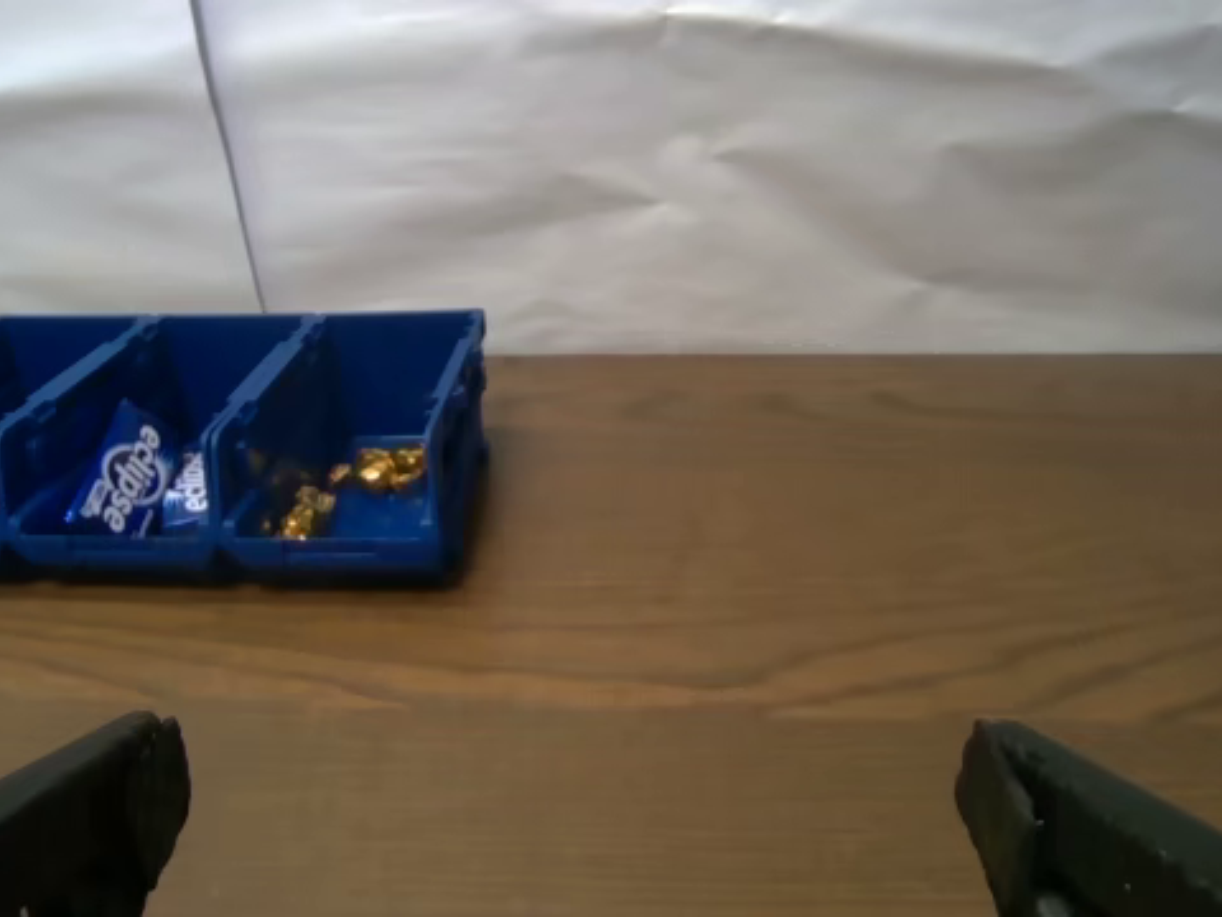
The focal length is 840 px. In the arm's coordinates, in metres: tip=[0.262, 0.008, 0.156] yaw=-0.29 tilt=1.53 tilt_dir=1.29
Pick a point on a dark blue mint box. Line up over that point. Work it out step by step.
Dark blue mint box: pixel (276, 390)
Going straight down, the gripper lands: below the image
Error right in the image ≈ -0.157 m
Error up in the image ≈ 0.291 m
Image right, in the arm's axes = (cos(yaw), sin(yaw)) = (cos(-0.29), sin(-0.29)) = (0.958, -0.286)
Image up, in the arm's axes = (-sin(yaw), cos(yaw)) = (0.286, 0.958)
Move = error right · image right + error up · image up = -0.157 · (0.958, -0.286) + 0.291 · (0.286, 0.958) = (-0.067, 0.324) m
New position = tip + move = (0.262, 0.008) + (-0.067, 0.324) = (0.195, 0.332) m
Distance to move = √((-0.067)² + 0.324²) = 0.331 m
Lined up to begin with (within 0.02 m)? 0.331 ≥ 0.02, so no
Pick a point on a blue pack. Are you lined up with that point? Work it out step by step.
Blue pack: pixel (131, 475)
Going straight down, the gripper lands: below the image
Error right in the image ≈ -0.230 m
Error up in the image ≈ 0.271 m
Image right, in the arm's axes = (cos(yaw), sin(yaw)) = (cos(-0.29), sin(-0.29)) = (0.958, -0.286)
Image up, in the arm's axes = (-sin(yaw), cos(yaw)) = (0.286, 0.958)
Move = error right · image right + error up · image up = -0.230 · (0.958, -0.286) + 0.271 · (0.286, 0.958) = (-0.143, 0.325) m
New position = tip + move = (0.262, 0.008) + (-0.143, 0.325) = (0.119, 0.333) m
Distance to move = √((-0.143)² + 0.325²) = 0.355 m
Lined up (within 0.02 m)? 0.355 ≥ 0.02, so no
